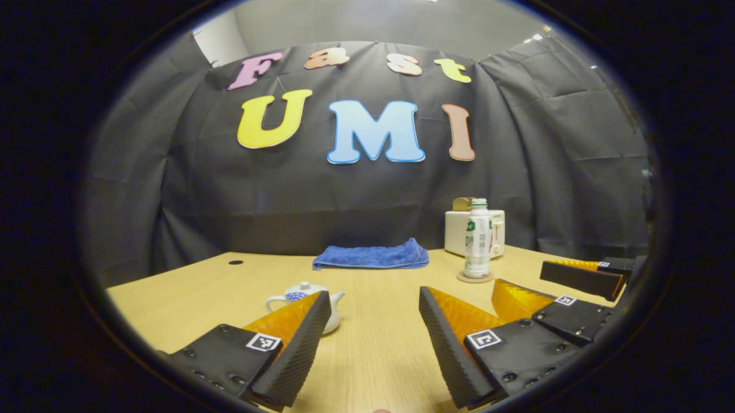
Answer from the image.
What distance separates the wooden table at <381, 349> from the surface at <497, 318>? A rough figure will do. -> approximately 18 centimeters
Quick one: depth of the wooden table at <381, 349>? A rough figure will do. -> approximately 18 centimeters
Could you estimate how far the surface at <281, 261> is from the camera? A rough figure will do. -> approximately 62 centimeters
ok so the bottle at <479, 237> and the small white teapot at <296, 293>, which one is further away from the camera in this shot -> the bottle
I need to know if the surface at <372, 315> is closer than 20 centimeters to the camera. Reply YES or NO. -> NO
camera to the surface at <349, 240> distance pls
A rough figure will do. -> approximately 71 centimeters
